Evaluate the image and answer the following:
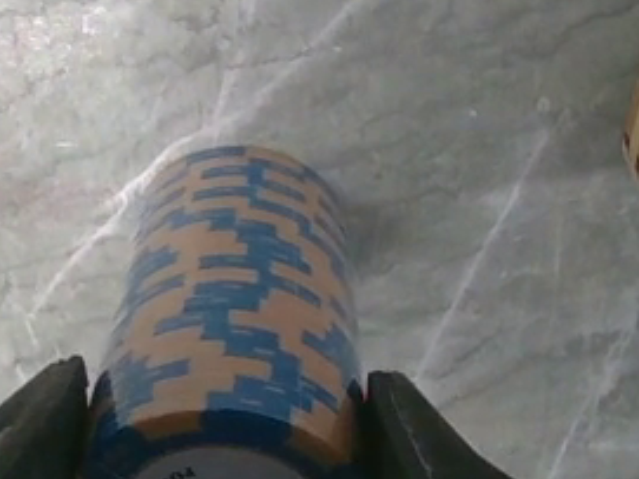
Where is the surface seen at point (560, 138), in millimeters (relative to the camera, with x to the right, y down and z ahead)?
(41, -17, 177)

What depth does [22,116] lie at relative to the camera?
0.570ft

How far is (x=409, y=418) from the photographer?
0.12 m

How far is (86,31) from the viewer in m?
0.17

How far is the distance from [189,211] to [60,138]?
0.03 meters

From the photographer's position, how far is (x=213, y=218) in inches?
6.28

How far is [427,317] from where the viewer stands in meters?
0.20

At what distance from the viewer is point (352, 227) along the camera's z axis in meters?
0.19

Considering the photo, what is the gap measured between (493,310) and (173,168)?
0.07m

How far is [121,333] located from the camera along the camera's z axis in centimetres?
14.6

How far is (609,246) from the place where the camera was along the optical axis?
0.19 metres

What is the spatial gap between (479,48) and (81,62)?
6.6cm

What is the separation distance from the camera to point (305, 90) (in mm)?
172

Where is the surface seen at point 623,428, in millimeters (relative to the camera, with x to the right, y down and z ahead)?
(62, 39, 213)

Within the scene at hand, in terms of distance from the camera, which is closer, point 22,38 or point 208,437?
point 208,437

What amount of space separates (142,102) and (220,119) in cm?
1.3

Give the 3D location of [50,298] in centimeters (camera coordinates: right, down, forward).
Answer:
(-5.2, 1.1, 19.4)

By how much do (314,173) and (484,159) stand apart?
30 millimetres

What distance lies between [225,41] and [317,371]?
0.201 ft
